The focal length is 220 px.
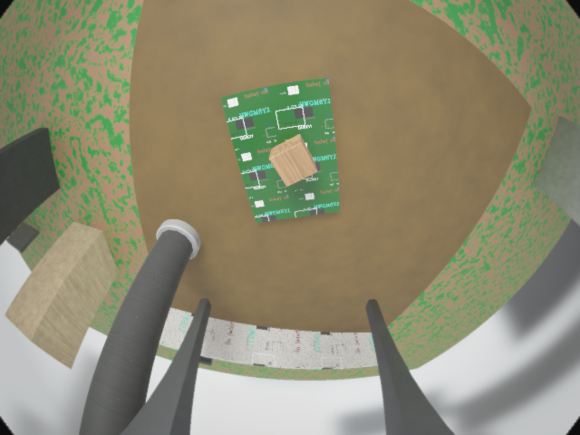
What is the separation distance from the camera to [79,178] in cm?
103.7

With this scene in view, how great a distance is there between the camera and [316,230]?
380 millimetres

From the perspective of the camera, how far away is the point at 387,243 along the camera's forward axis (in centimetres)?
40.1

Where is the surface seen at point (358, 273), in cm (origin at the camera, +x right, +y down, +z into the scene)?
(14.9, 12.2, 45.1)

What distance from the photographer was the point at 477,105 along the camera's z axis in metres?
0.235

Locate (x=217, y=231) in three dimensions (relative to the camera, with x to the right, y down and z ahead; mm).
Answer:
(-132, 25, 381)

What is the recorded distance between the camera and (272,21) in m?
0.193

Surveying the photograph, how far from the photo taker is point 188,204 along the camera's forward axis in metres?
0.347

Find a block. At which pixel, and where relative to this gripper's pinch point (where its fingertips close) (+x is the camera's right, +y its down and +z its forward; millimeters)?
(293, 160), offset (5, -113, 145)

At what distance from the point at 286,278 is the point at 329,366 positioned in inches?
13.04

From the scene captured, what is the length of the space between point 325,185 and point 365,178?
0.066 metres

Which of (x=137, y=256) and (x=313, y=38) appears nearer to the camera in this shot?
(x=313, y=38)

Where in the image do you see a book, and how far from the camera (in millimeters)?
(274, 126), 268 millimeters

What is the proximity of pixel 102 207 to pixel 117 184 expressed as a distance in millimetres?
313

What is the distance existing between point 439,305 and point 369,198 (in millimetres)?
2524

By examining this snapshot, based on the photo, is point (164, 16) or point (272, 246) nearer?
point (164, 16)

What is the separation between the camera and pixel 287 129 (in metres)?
0.270

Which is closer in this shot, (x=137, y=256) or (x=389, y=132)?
(x=389, y=132)

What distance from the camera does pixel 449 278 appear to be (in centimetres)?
167.8
